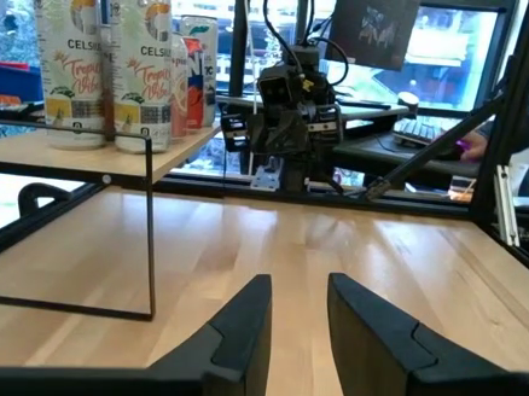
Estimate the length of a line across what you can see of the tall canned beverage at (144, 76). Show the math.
Actual size ~ 5.3 cm
Opposite edges: (114, 76), (170, 76)
Size in the image = 170 - 114 = 56 px
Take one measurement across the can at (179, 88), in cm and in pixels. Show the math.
Actual size ~ 11.4 cm
Opposite edges: (179, 34), (179, 138)
Size in the image = 138 - 34 = 104 px
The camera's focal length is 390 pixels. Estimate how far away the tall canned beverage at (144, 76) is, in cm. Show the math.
Depth = focal length * actual size / size in the image = 390 * 5.3 / 56 = 36.9 cm
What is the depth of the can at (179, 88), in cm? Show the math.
Depth = focal length * actual size / size in the image = 390 * 11.4 / 104 = 42.8 cm
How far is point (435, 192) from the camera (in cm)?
90.8
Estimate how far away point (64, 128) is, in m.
0.373
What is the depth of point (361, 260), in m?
0.545
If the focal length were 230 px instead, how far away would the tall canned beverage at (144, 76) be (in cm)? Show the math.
Depth = focal length * actual size / size in the image = 230 * 5.3 / 56 = 21.8 cm
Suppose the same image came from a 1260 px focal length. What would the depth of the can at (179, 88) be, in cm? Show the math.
Depth = focal length * actual size / size in the image = 1260 * 11.4 / 104 = 138.1 cm
